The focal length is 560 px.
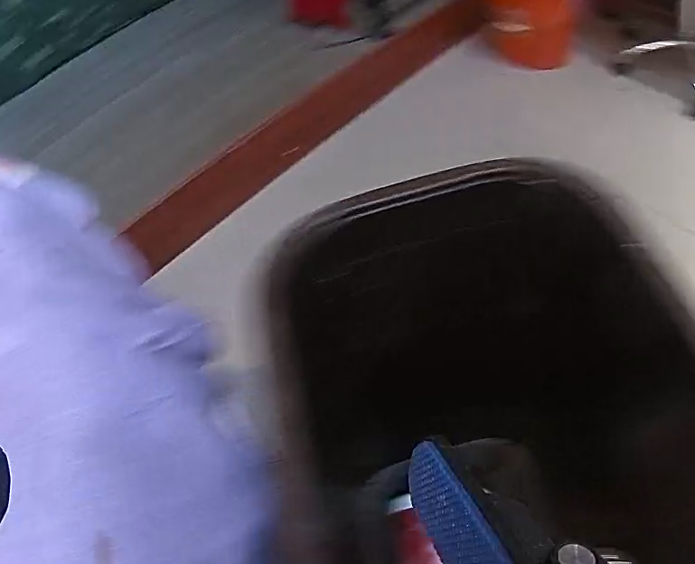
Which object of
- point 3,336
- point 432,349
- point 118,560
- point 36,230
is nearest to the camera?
point 118,560

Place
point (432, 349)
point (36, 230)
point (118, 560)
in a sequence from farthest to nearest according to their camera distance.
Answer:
1. point (432, 349)
2. point (36, 230)
3. point (118, 560)

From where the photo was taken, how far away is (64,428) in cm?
19.2

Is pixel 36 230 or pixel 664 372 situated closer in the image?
pixel 664 372

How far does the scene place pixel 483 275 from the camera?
0.349 metres

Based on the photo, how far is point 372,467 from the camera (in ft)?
1.568

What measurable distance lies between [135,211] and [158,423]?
1.015m

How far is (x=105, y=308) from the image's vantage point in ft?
0.828

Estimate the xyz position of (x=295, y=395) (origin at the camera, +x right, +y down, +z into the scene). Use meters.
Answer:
(-0.021, 0.047, 0.230)

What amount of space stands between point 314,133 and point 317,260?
1.112 metres

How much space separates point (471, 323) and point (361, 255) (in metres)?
0.103

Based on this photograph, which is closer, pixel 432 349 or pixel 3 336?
pixel 3 336

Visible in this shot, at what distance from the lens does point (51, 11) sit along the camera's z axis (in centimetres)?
182.2

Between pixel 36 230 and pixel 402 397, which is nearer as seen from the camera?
pixel 36 230

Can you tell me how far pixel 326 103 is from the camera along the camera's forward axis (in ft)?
4.449

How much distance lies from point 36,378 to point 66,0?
7.392ft

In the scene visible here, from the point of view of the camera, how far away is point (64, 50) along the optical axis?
193.9 centimetres

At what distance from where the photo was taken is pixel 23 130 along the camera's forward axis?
162.5cm

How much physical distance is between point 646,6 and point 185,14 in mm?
1719

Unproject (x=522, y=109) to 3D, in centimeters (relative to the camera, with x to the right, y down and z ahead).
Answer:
(46.6, -43.2, 133.8)

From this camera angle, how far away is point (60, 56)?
1.937 metres

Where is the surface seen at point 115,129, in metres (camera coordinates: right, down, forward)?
(-0.636, -0.438, 1.428)

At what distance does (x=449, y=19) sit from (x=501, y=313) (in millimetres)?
1468
